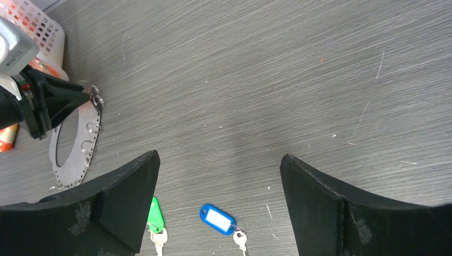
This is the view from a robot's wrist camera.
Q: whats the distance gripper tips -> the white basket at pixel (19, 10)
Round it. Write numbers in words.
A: Forty-three centimetres
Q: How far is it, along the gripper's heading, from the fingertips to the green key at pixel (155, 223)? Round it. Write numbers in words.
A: Two centimetres
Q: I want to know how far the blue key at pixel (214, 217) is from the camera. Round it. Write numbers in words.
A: Twenty-seven centimetres
